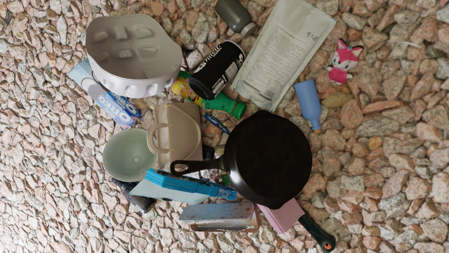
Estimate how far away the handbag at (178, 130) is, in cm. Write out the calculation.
Endpoints: (169, 98), (169, 171)
True span ≈ 19.1 cm
Span in the image = 171 − 98 = 73 px
Focal length ≈ 320 px
Depth = focal length × true span / span in the image = 320 × 19.1 / 73 = 83.7 cm
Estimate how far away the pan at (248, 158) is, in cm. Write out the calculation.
Endpoints: (174, 161), (287, 201)
True span ≈ 28.7 cm
Span in the image = √((287 − 174)² + (201 − 161)²) = 120 px
Depth = focal length × true span / span in the image = 320 × 28.7 / 120 = 76.5 cm
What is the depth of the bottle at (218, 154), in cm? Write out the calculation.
Endpoints: (219, 145), (225, 185)
True span ≈ 11.3 cm
Span in the image = √((225 − 219)² + (185 − 145)²) = 40 px
Depth = focal length × true span / span in the image = 320 × 11.3 / 40 = 90.4 cm
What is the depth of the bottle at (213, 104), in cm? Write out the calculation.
Endpoints: (175, 79), (244, 113)
True span ≈ 20.6 cm
Span in the image = √((244 − 175)² + (113 − 79)²) = 77 px
Depth = focal length × true span / span in the image = 320 × 20.6 / 77 = 85.6 cm
